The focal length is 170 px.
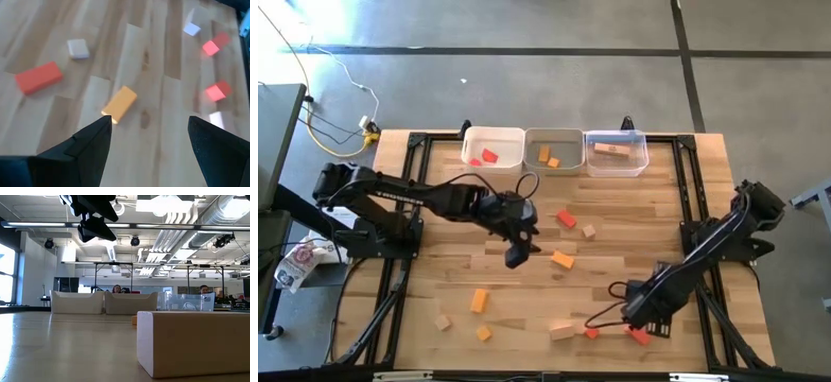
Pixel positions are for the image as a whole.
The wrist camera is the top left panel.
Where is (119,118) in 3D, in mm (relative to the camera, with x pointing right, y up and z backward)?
(-8, -40, -269)

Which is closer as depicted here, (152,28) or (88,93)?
(88,93)

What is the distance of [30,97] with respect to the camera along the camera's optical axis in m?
0.261

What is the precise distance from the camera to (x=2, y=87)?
0.842ft

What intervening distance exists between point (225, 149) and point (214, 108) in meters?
0.306

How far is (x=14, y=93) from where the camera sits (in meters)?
0.258

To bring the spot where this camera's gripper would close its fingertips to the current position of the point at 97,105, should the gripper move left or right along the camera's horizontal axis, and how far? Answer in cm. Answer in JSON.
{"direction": "left", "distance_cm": 6.3}

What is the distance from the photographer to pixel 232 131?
0.325 metres

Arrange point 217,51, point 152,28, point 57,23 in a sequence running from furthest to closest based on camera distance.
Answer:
point 217,51 → point 152,28 → point 57,23

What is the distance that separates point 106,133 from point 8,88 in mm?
233

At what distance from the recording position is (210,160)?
0.256ft

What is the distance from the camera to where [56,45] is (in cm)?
30.1

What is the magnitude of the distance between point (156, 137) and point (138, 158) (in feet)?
0.156

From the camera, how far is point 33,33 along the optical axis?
29.8cm

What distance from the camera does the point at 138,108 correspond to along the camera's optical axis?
0.971ft

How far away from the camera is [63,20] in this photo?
0.322 metres

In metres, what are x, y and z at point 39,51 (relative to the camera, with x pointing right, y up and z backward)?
(-0.140, 0.070, -0.290)

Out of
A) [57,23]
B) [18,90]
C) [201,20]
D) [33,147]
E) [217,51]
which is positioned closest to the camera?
[33,147]

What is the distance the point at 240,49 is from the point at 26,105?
0.496m

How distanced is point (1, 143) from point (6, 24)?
0.636 ft

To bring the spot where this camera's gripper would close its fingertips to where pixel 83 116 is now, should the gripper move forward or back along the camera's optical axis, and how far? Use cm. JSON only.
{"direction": "forward", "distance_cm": 16.1}

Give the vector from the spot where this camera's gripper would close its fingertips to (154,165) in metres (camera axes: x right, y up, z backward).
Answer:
(0.029, -0.096, -0.160)

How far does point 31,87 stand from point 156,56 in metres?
0.231

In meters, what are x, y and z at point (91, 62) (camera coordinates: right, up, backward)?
(-0.058, 0.055, -0.306)

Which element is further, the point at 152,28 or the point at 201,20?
the point at 201,20

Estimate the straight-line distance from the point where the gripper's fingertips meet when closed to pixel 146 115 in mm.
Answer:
188
